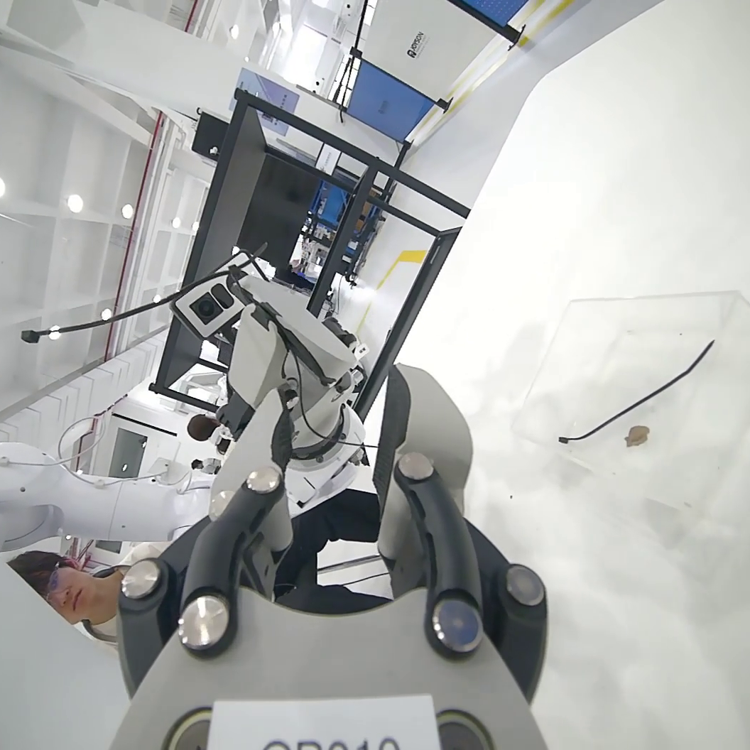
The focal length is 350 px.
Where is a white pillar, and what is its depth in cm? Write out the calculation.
Position in the image: (118, 47)
Endpoints: (176, 109), (204, 40)
Size in pixels = sqrt((204 - 176)**2 + (109 - 40)**2) = 74 px
Physical size ~ 44.8 cm
Distance from the camera = focal length * physical size / size in pixels = 350 * 44.8 / 74 = 211.9 cm
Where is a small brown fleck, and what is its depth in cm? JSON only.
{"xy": [636, 436], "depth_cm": 18.6}
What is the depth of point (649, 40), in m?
0.271
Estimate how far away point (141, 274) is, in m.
3.738
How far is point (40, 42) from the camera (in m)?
1.995
